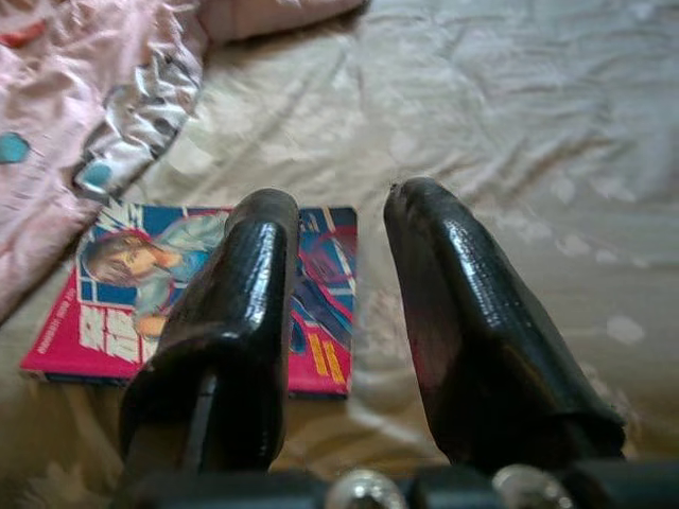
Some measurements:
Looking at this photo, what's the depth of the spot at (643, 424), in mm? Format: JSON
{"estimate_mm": 259}
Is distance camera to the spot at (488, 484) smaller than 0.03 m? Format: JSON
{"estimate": false}
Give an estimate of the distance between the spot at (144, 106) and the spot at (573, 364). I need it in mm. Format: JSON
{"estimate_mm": 461}
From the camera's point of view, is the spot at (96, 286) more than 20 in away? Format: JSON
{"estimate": false}
